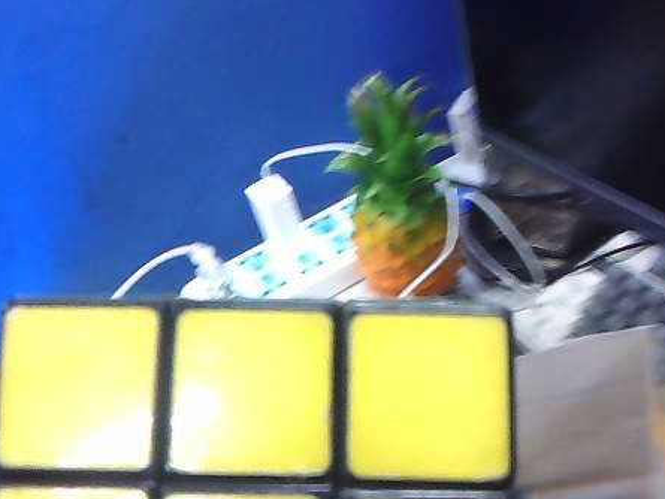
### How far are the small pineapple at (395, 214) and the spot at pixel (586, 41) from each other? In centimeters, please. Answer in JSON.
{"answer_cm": 23.5}

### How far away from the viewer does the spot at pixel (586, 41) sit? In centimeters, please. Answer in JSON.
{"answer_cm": 37.4}

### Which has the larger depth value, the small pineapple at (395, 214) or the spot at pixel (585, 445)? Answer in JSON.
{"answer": "small pineapple at (395, 214)"}

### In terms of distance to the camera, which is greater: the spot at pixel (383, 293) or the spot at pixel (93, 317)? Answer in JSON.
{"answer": "spot at pixel (383, 293)"}

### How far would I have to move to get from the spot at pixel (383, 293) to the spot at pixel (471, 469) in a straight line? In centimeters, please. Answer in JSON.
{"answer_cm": 54.8}

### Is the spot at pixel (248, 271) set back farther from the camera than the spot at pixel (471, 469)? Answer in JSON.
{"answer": true}

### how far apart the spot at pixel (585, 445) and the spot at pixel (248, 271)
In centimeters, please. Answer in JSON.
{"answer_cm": 50.0}

